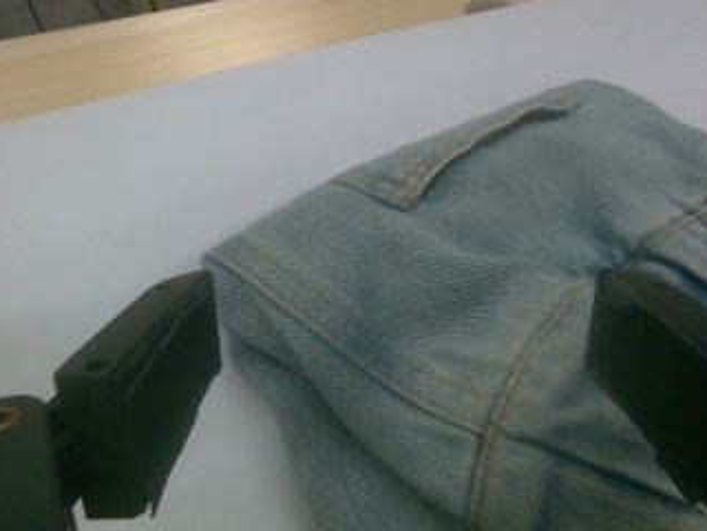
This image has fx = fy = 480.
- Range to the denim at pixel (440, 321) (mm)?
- 139mm
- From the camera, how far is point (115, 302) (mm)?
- 180mm
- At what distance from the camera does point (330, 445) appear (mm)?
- 137mm
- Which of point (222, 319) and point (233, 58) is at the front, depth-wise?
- point (222, 319)
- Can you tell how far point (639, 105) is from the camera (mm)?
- 189mm
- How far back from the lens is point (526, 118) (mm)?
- 181mm
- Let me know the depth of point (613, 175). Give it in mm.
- 164mm
